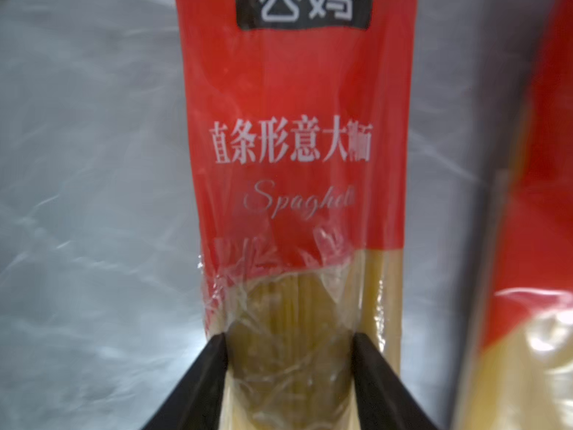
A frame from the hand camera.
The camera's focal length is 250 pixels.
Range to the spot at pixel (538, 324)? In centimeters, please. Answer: 10.5 cm
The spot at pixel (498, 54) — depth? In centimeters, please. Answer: 9.4 cm
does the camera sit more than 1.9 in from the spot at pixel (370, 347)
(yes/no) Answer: Yes
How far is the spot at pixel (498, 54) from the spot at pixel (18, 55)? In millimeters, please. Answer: 194 mm
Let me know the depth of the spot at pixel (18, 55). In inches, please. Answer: 4.0 in
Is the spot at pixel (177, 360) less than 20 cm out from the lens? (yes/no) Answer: Yes
